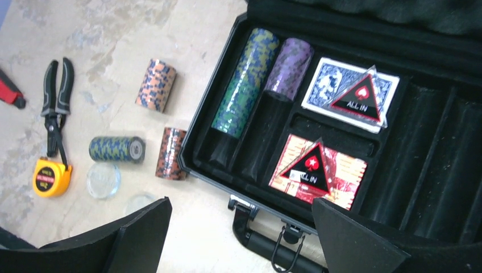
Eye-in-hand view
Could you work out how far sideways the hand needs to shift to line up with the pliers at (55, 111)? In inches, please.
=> Left: 12.6 in
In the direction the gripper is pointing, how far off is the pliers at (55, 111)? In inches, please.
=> 10.4 in
